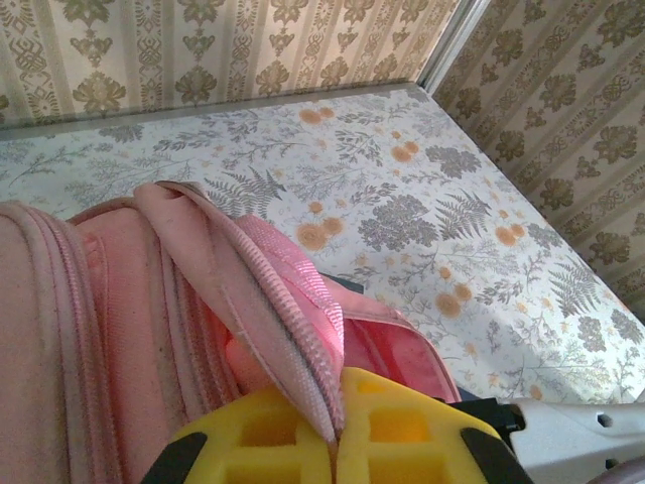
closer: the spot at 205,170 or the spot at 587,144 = The spot at 205,170
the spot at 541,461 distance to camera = 162 millimetres
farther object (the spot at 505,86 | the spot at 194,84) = The spot at 505,86
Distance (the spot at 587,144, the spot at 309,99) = 525 millimetres
